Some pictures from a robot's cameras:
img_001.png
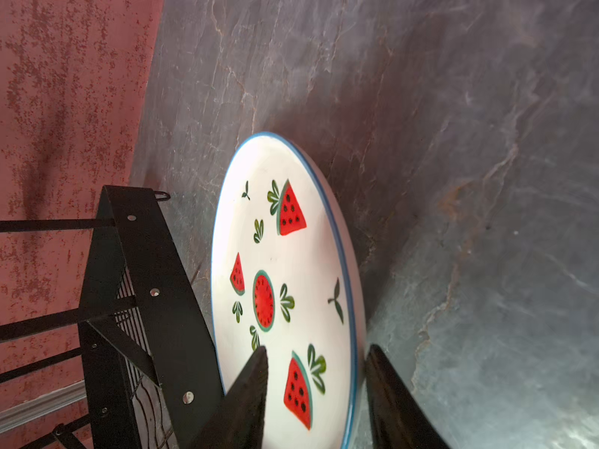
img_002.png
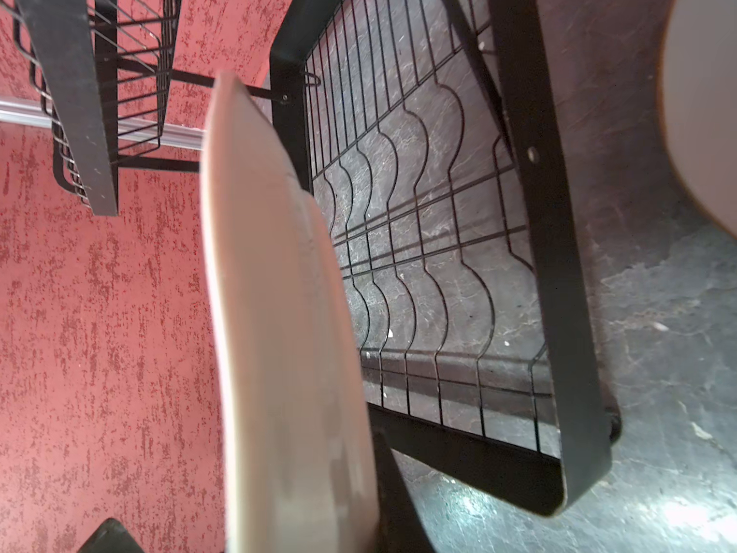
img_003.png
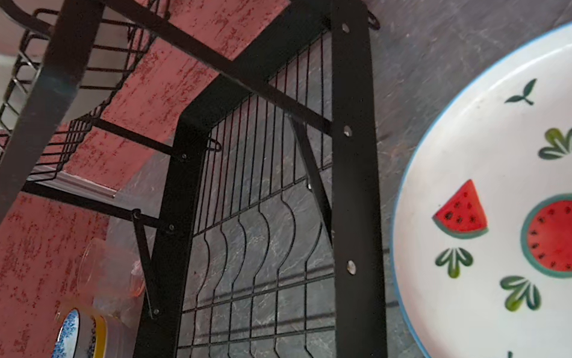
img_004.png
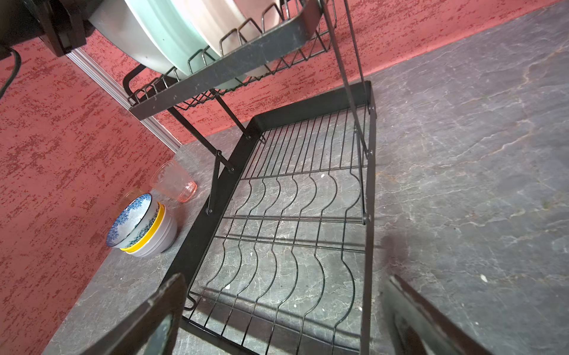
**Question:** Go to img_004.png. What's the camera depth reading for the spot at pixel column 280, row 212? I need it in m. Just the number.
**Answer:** 0.339

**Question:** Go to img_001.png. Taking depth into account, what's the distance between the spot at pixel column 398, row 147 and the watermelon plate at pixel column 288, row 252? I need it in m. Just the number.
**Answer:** 0.093

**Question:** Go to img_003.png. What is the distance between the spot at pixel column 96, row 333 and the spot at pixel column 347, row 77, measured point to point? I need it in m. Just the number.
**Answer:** 0.446

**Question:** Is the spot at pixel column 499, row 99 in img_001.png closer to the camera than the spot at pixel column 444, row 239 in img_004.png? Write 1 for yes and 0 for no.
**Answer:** 1

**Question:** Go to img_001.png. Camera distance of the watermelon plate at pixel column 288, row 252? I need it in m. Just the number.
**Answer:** 0.174

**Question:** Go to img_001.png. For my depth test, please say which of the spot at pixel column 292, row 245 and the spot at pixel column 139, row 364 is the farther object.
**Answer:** spot at pixel column 139, row 364

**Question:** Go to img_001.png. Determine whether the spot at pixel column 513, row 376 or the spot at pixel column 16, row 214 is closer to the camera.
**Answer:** spot at pixel column 513, row 376

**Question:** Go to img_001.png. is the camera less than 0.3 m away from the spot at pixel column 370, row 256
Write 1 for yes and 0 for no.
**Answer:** 1

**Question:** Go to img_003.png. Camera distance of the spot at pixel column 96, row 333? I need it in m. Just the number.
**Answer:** 0.516

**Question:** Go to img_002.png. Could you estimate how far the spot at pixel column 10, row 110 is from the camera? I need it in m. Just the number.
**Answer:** 0.560

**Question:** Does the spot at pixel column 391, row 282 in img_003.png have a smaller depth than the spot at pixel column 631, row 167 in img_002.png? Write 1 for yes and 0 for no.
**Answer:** 0

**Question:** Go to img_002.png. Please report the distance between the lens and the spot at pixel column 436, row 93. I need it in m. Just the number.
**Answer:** 0.250

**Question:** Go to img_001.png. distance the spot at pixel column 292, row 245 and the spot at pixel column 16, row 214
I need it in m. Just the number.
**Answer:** 0.528

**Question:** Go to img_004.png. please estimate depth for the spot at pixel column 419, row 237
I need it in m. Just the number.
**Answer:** 0.235

